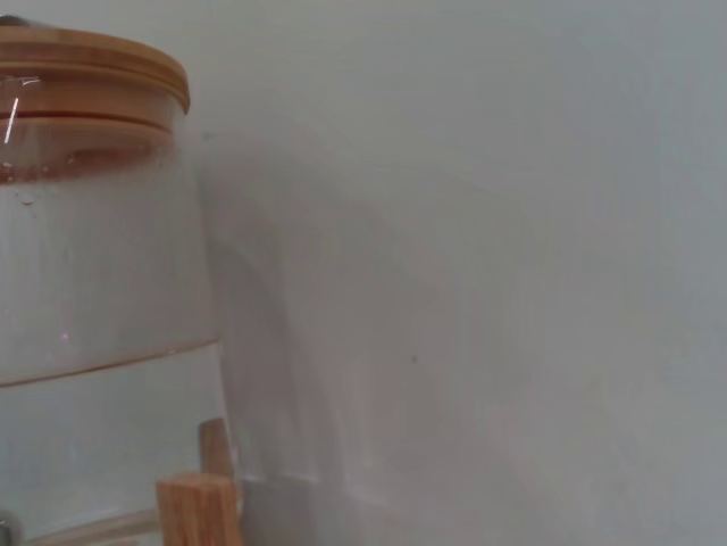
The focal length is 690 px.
What's the z-distance of the dispenser from the camera? Don't guess: give "none" if it isn't shown.
Estimated at 11.0 inches.
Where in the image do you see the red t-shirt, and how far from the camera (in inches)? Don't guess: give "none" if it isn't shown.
none
Point <407, 445> and point <270, 432>: distance?
It's about 3.3 inches.
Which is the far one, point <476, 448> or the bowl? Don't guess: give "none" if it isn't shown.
none
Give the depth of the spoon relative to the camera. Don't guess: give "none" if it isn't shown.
none
